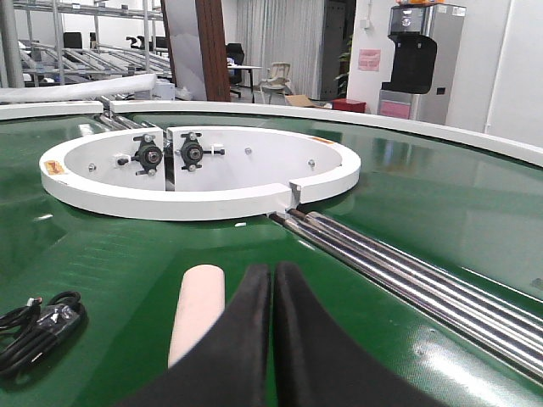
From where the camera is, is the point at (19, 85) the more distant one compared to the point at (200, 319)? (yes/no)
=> yes
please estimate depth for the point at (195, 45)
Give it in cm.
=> about 204.0 cm
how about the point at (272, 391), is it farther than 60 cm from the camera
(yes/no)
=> no
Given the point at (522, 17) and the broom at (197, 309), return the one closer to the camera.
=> the broom at (197, 309)
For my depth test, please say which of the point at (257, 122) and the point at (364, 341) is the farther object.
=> the point at (257, 122)
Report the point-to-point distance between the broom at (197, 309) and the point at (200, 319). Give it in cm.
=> about 1.3 cm
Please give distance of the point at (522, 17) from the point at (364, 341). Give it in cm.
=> about 333.1 cm
